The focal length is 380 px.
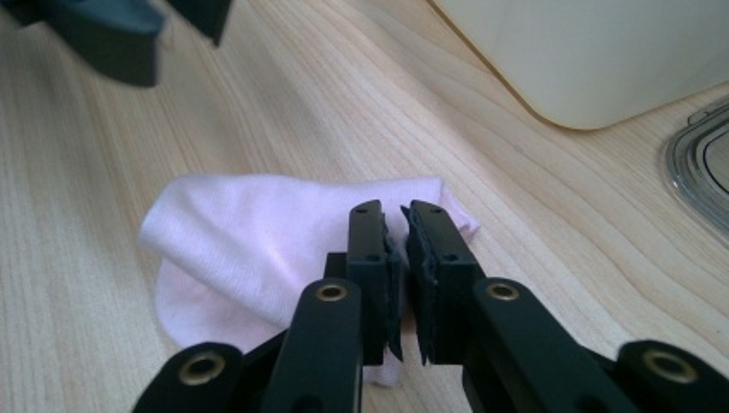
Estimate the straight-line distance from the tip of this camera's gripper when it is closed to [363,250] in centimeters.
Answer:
4.3

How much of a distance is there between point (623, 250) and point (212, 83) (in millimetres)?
186

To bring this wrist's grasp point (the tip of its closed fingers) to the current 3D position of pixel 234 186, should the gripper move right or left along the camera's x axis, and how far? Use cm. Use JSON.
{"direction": "left", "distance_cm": 4.5}

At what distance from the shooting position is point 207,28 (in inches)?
3.43

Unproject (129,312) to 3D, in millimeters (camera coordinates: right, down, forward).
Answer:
(-74, 34, 118)

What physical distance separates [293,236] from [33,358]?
3.46 inches

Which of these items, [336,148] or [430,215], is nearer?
[430,215]

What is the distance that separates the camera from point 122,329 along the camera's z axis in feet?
0.378

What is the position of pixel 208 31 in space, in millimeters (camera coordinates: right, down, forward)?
(-37, -41, 88)

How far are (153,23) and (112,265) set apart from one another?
0.305 feet

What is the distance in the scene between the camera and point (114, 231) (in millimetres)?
132

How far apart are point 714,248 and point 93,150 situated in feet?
0.802

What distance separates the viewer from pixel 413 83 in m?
0.179

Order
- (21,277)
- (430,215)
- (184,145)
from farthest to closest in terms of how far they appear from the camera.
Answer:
(184,145), (21,277), (430,215)

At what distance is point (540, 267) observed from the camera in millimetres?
133

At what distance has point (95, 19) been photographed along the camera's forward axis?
0.063 meters

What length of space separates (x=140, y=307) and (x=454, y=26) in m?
0.198

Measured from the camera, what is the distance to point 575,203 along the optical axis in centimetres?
14.8

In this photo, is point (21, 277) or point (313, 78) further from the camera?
point (313, 78)

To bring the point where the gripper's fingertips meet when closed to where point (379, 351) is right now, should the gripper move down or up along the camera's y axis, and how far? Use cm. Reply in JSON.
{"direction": "down", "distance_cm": 2.0}

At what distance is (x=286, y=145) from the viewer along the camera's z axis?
0.156 m

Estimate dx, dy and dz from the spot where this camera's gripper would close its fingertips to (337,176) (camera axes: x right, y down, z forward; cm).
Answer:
(-1.9, -1.8, 3.6)

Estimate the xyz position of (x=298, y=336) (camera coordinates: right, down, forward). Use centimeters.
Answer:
(-0.9, 1.8, 5.3)

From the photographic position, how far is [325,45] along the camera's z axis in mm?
191

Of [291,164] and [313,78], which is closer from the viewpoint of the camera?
[291,164]

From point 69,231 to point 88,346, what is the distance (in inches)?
1.73

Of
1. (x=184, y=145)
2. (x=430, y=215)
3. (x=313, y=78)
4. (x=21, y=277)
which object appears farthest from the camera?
(x=313, y=78)
